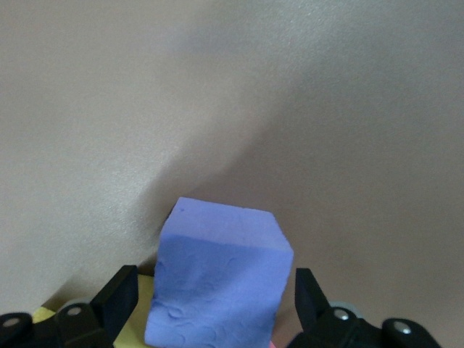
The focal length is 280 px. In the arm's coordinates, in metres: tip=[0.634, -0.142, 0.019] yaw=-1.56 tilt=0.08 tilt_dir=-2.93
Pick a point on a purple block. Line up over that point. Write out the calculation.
Purple block: at (217, 286)
Spot straight below the gripper: (216, 283)
Gap right in the picture ≈ 0.002 m
Gap up in the picture ≈ 0.019 m
Picture right, in the arm's axes = (cos(yaw), sin(yaw)) = (cos(-1.56), sin(-1.56)) = (0.011, -1.000)
Picture up, in the arm's axes = (-sin(yaw), cos(yaw)) = (1.000, 0.011)
Move = gap right × picture right + gap up × picture up = 0.002 × (0.011, -1.000) + 0.019 × (1.000, 0.011) = (0.019, -0.002) m
Target = tip + move = (0.634, -0.142) + (0.019, -0.002) = (0.653, -0.144) m
Distance to move = √(0.019² + (-0.002)²) = 0.019 m
Lined up before the move (within 0.02 m)? 0.019 < 0.02, so yes
